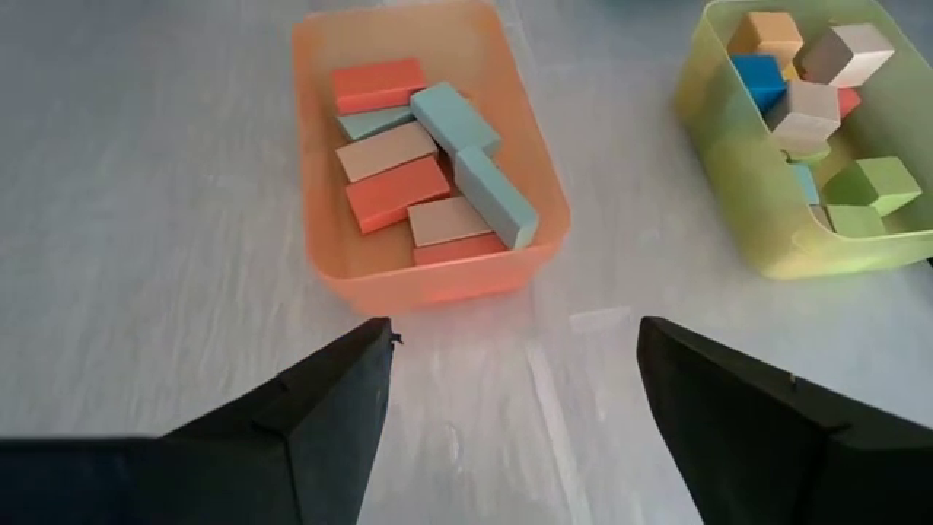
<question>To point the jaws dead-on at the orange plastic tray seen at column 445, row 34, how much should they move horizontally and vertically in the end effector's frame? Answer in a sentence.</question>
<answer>Aligning the claw with the orange plastic tray seen at column 445, row 34 in the gripper frame takes 24mm left and 87mm up.</answer>
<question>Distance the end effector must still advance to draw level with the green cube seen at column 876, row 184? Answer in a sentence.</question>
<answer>The axial distance from the jaws to the green cube seen at column 876, row 184 is 197mm.</answer>
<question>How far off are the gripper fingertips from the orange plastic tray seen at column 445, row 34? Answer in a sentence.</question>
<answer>Right now, the orange plastic tray seen at column 445, row 34 is 264mm from the gripper tips.</answer>
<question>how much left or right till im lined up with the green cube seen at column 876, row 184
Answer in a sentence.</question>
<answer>The sideways correction needed to align the end effector with the green cube seen at column 876, row 184 is 246mm right.</answer>
